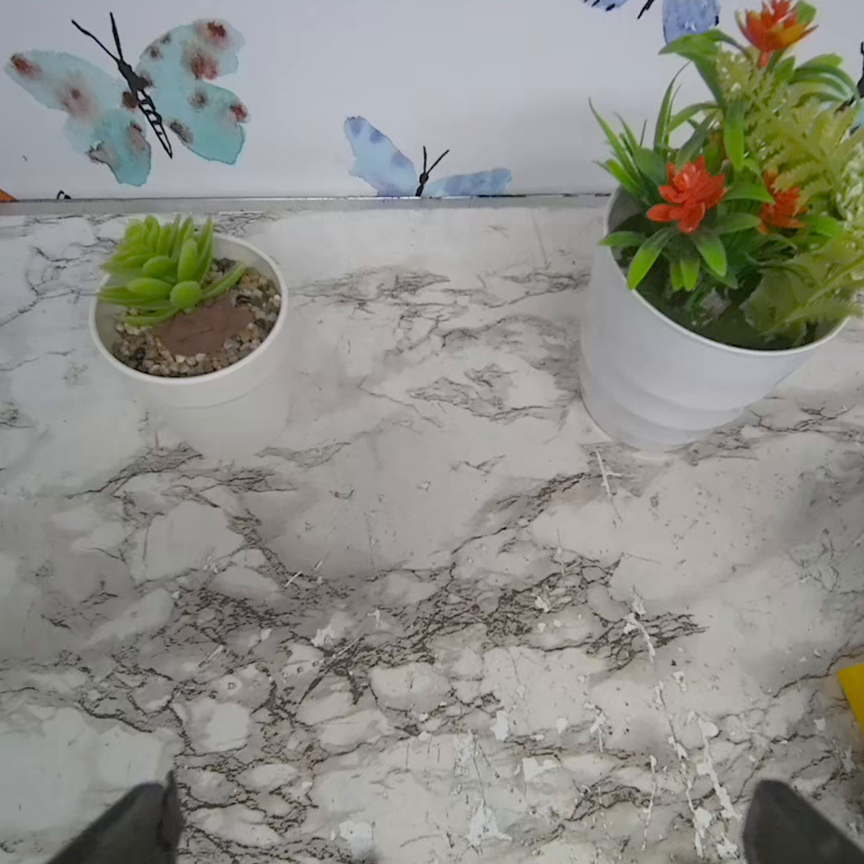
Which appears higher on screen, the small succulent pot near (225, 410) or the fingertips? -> the small succulent pot near (225, 410)
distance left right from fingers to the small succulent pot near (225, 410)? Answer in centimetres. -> left 11.2
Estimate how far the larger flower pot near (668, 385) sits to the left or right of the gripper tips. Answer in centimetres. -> right 11.3
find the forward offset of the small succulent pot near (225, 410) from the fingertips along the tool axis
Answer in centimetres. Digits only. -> 21.3
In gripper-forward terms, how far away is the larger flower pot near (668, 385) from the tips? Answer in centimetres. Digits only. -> 22.4
